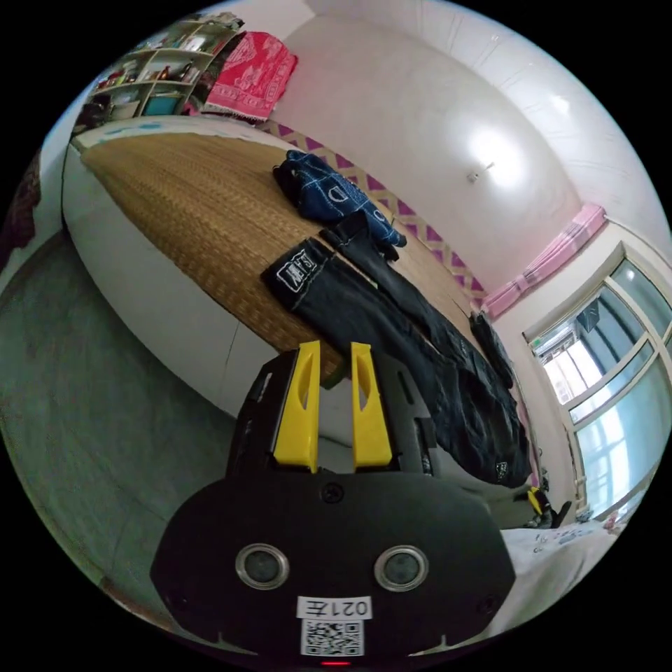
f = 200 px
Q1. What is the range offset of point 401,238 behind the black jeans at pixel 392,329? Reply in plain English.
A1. The difference in camera distance, point 401,238 minus the black jeans at pixel 392,329, is 26.8 cm.

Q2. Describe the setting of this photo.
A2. It is an indoor room that looks like a bedroom, with pale walls and a wide raised platform like a bed.

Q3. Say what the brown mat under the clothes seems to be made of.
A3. It seems to be made of woven straw or a similar plant fibre.

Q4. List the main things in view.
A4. In view are dark trousers, a bundled blue garment, a mat, shelves holding various items, a red patterned cloth, a pink curtain, a window and a black gripper with yellow fingers.

